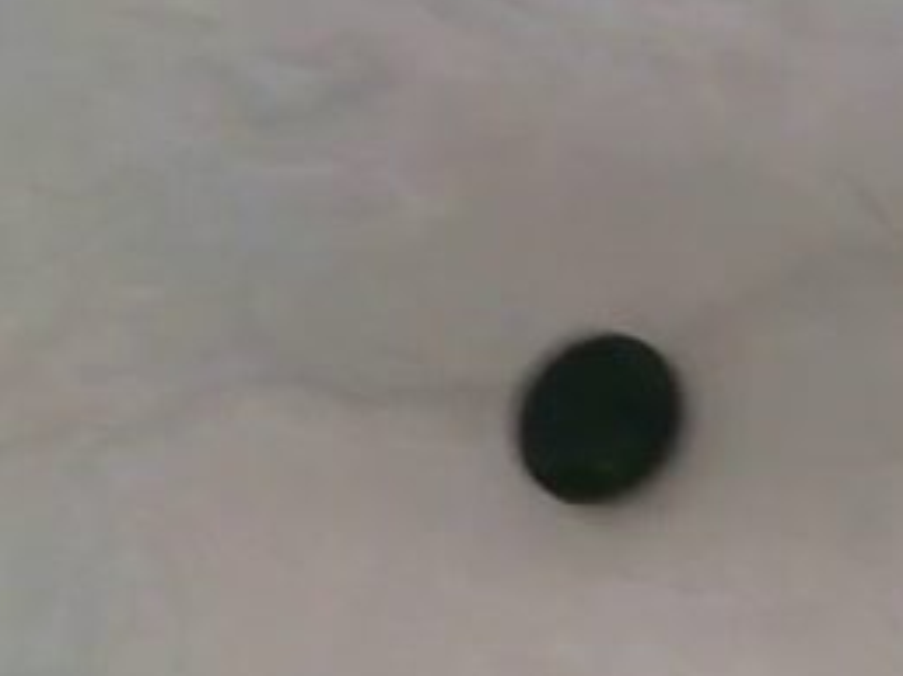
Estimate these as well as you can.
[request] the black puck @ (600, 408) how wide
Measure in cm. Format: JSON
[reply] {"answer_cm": 4.5}
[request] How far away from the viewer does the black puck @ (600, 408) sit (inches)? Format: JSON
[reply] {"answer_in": 14.5}
